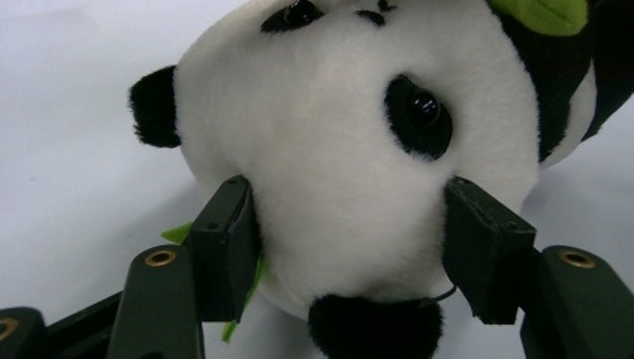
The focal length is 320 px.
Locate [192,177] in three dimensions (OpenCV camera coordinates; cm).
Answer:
(-6.6, -0.1, 17.2)

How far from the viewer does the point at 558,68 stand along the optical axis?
91mm

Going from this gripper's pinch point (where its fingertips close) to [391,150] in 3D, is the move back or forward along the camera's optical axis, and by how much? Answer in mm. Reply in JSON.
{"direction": "back", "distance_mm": 31}

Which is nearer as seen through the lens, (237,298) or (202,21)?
(237,298)

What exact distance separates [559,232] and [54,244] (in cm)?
26.6

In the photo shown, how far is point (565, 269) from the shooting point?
57 millimetres

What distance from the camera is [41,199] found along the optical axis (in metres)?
0.15

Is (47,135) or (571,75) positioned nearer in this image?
(571,75)

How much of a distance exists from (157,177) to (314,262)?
120mm

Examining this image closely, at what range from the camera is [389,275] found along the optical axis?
84mm

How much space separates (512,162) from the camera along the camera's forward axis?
0.09 m

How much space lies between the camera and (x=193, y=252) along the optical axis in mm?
66

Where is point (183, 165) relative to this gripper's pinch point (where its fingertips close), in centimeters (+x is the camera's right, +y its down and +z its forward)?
(-8.3, -1.4, 6.4)

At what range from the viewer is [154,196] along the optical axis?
16.1cm

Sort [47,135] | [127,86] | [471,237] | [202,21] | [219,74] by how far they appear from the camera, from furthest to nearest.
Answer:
[202,21] → [127,86] → [47,135] → [219,74] → [471,237]

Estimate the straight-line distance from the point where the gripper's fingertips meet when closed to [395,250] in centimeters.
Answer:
3.4

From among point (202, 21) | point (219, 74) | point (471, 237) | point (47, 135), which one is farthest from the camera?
point (202, 21)

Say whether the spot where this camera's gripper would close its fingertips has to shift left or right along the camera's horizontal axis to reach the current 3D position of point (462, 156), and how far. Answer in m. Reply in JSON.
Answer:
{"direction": "right", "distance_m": 0.030}

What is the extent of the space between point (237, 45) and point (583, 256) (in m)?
0.10

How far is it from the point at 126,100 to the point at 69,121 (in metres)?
0.03

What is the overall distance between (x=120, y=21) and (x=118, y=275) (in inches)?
8.63

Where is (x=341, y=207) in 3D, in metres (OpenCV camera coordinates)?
(0.007, 0.007, 0.084)

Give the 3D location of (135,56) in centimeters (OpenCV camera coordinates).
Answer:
(-13.0, -8.9, 23.2)

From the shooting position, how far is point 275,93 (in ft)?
0.31

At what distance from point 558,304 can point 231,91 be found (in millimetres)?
87

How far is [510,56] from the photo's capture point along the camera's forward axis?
0.09 meters

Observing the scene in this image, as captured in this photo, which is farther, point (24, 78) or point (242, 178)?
point (24, 78)
